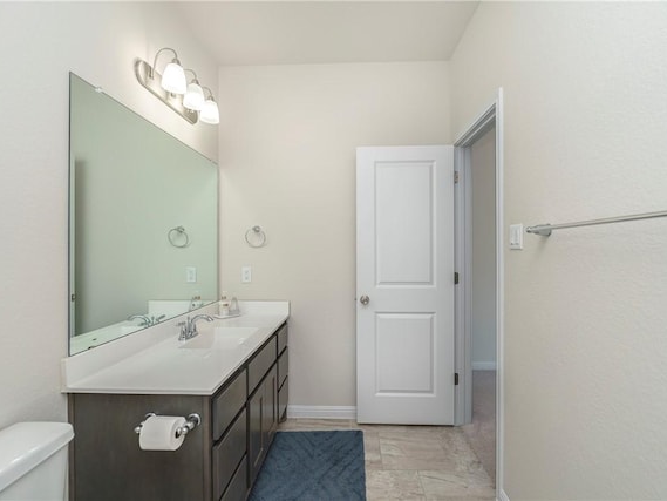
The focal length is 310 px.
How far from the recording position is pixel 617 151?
0.89m

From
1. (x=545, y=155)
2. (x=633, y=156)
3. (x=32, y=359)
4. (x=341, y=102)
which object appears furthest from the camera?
(x=341, y=102)

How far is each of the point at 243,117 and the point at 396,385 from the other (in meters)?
2.38

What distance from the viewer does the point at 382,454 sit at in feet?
6.55

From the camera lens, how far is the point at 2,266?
3.06 feet

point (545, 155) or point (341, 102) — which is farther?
point (341, 102)

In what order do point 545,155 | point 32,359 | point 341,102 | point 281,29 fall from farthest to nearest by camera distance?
point 341,102 > point 281,29 > point 545,155 > point 32,359

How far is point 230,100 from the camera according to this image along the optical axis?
2.50 m

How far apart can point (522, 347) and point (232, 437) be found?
4.28 feet

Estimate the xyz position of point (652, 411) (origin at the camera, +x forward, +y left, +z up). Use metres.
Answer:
(0.79, -0.80, -0.40)

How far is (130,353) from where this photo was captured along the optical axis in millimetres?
1456

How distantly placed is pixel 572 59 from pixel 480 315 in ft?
9.25

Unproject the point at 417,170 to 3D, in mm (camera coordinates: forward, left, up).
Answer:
(2272, -613, 579)

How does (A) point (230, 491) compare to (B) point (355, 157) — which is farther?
(B) point (355, 157)

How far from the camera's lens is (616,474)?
2.95ft

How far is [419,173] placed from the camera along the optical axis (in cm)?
227

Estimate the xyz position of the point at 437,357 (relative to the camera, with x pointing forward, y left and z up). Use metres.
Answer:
(2.28, -0.76, -0.77)

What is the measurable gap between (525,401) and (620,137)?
3.54ft

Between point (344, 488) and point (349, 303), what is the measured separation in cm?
116

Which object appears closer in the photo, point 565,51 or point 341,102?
point 565,51

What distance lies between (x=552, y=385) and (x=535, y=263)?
1.53 ft

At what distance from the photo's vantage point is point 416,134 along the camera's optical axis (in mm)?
2442

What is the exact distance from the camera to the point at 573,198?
1066 millimetres
